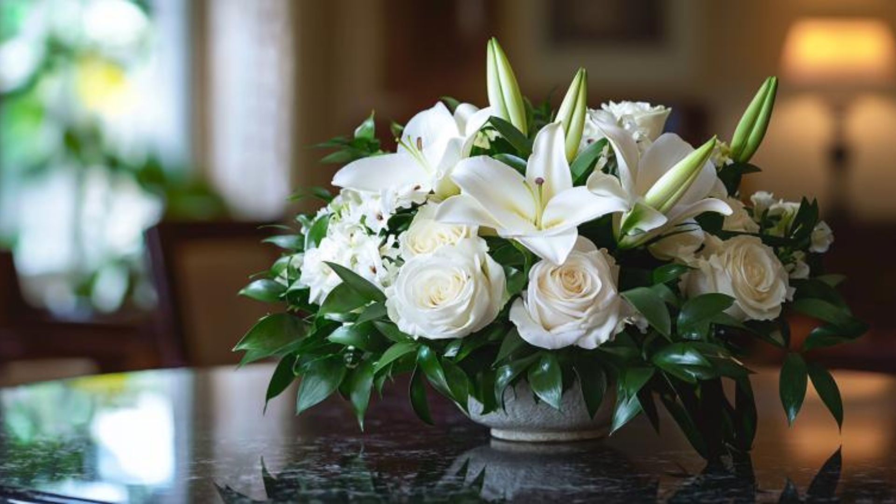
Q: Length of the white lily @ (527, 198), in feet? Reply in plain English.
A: Approximately 0.5ft.
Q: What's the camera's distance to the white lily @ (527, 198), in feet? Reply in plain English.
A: Estimated at 5.5ft.
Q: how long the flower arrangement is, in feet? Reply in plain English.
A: It comes to about 1.5ft.
